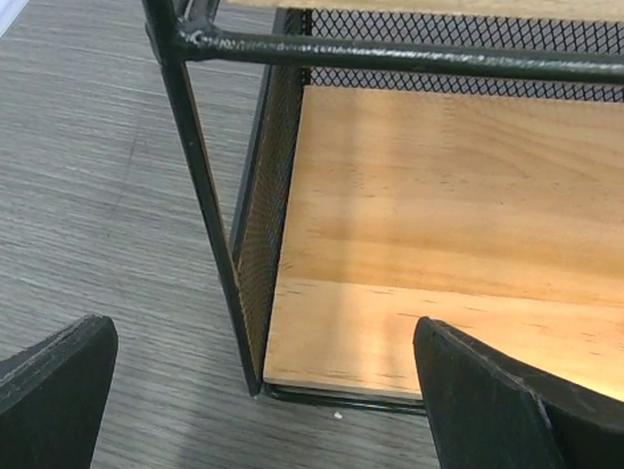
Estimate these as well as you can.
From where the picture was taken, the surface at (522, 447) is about 9 centimetres away.
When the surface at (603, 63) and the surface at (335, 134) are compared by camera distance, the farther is the surface at (335, 134).
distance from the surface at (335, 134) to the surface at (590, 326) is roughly 13 centimetres
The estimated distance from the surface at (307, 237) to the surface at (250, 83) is 12 centimetres.
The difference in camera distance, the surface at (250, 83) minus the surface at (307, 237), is 7 centimetres.
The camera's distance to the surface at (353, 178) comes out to 23 centimetres.
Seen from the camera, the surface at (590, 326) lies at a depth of 20 centimetres.
